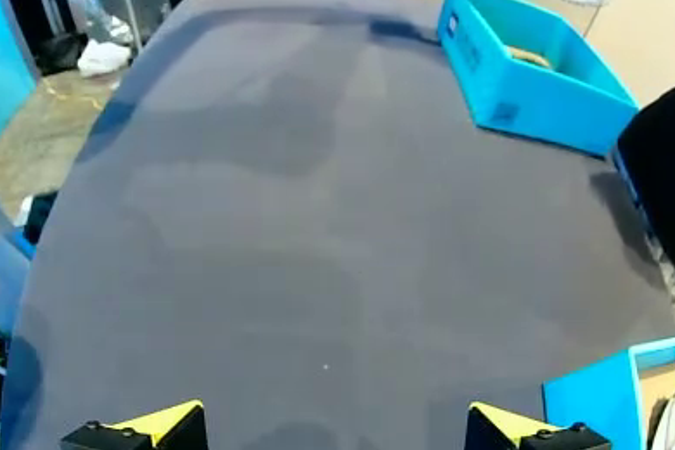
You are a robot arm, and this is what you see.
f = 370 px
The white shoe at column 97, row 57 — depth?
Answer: 162.3cm
